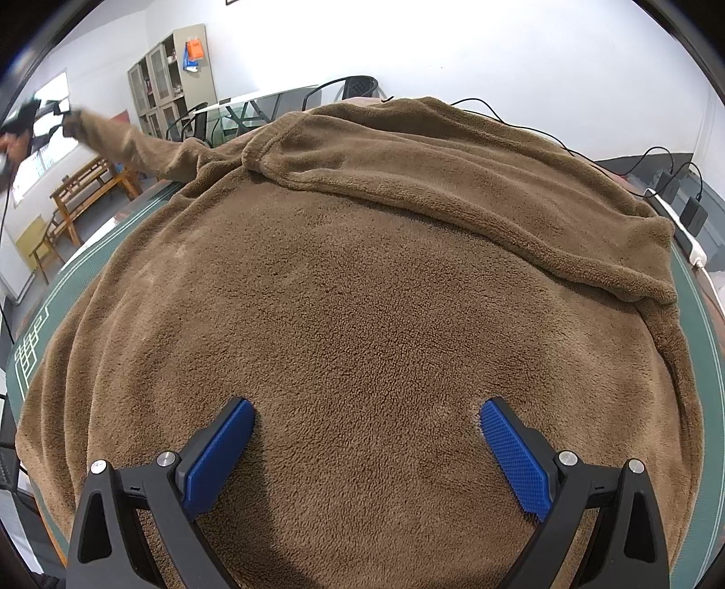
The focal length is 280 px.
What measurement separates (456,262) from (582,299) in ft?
0.296

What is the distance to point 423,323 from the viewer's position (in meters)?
0.135

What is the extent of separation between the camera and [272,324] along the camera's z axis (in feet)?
0.446

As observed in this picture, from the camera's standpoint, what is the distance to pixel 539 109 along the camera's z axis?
1160 mm

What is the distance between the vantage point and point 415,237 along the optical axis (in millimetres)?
171

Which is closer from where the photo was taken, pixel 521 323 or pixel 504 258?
pixel 521 323

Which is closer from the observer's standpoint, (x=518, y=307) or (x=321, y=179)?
(x=518, y=307)

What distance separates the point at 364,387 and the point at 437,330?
45mm

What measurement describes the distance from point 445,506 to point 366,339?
8.2 centimetres

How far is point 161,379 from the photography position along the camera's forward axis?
11.6 centimetres

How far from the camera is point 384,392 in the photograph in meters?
0.116

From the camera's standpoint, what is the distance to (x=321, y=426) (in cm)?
10.7

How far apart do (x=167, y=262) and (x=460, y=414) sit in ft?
0.709

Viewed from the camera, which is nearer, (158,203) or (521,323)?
(521,323)

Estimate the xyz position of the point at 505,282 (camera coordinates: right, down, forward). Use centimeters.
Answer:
(8.1, -2.1, 14.9)

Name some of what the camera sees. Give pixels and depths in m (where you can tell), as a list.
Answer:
- cabinet (172, 82)
- green mat (32, 335)
- brown fleece garment (363, 281): 0.151 m
- white power strip (680, 227)

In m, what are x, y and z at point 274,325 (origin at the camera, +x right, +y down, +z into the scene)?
(-0.046, 0.004, 0.136)

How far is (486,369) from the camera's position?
4.72 inches
